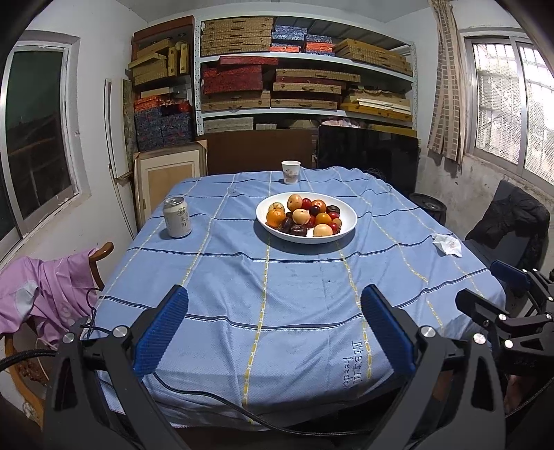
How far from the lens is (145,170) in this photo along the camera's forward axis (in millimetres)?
1453

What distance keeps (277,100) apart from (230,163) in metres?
0.61

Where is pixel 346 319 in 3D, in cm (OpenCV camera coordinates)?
(10.9, 13.6, 28.4)

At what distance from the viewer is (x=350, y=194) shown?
0.73 meters

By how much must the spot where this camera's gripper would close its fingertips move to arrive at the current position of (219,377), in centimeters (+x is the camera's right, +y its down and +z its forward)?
(-6.6, 14.7, 7.8)

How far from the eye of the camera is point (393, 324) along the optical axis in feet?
0.24

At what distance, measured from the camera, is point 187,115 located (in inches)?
57.29

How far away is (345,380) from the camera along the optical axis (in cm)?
20.7

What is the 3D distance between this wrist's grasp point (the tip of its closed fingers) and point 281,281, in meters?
0.25

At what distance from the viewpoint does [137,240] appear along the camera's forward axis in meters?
0.47

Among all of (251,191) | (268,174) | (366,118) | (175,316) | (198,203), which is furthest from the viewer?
(366,118)

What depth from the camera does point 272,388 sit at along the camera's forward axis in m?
0.20

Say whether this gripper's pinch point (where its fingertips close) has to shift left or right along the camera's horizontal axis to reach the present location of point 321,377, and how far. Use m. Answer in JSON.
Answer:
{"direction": "right", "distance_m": 0.059}

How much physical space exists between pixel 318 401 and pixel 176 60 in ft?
6.77

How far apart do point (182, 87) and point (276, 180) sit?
1.71 metres

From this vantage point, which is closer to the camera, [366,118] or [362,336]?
[362,336]

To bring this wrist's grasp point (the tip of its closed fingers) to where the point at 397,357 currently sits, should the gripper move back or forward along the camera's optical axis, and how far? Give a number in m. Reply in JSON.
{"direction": "back", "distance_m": 0.068}

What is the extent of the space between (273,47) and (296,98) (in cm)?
46.8

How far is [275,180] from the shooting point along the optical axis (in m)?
0.86

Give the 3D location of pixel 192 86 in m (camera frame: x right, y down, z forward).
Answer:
(-0.636, -1.109, 1.314)

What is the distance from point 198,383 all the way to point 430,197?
2.03 metres

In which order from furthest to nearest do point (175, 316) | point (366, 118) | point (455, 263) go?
point (366, 118) → point (455, 263) → point (175, 316)

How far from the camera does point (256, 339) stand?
0.26 m

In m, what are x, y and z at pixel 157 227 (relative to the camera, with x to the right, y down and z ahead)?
(-0.325, -0.002, 0.530)

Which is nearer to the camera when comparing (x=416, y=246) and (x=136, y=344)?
(x=136, y=344)

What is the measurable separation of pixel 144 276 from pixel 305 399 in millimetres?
362
